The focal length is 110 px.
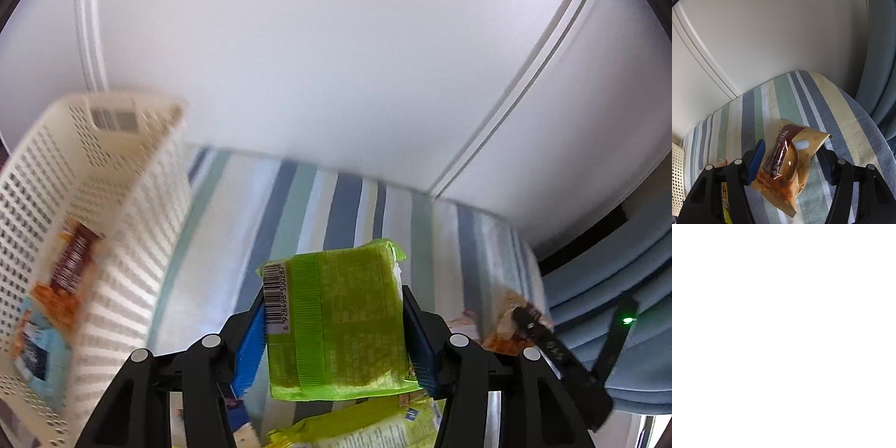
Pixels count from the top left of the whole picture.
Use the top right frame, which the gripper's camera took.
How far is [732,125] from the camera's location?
202 mm

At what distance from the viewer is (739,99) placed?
236 mm

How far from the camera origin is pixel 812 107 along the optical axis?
0.527 feet

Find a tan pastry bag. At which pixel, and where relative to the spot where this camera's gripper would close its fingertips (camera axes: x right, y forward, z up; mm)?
(788, 165), offset (-5, -40, -11)

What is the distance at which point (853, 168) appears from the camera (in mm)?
62

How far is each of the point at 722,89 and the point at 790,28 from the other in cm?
20.3

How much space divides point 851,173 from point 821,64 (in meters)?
0.255

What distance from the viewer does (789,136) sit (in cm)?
9.8

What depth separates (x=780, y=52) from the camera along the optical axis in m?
0.199

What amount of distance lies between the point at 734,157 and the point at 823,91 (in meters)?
0.191

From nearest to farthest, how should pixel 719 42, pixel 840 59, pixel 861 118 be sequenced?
1. pixel 861 118
2. pixel 719 42
3. pixel 840 59

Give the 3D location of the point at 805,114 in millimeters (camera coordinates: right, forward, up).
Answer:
(32, 160, -3)

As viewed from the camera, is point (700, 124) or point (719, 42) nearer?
point (719, 42)

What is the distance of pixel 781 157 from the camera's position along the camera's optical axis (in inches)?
3.60

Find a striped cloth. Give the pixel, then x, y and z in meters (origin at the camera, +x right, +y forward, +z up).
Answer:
(799,96), at (0.026, 0.183, 0.027)

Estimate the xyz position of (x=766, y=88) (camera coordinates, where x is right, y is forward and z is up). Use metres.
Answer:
(-0.039, 0.225, 0.051)

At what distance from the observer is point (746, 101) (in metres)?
0.224

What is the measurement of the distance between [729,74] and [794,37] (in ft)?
0.516

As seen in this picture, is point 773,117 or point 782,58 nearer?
point 773,117
